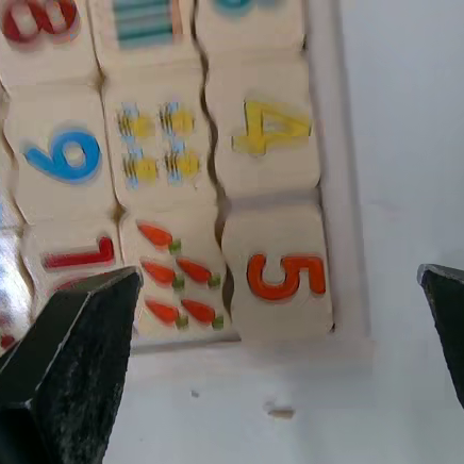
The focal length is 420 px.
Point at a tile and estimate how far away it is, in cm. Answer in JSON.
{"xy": [275, 247], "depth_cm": 11.8}
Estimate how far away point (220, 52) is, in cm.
11.0
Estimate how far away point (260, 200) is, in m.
0.12
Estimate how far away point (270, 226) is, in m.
0.12
